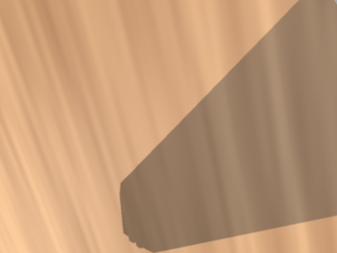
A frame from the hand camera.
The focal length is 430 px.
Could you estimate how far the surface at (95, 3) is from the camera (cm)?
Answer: ~9.1 cm
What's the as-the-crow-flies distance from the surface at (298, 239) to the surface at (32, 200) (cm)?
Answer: ~7.4 cm
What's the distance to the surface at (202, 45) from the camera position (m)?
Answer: ~0.088 m
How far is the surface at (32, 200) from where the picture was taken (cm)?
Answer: ~12.4 cm
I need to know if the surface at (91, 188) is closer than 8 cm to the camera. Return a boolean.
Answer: False
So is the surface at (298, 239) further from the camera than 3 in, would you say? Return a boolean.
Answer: True
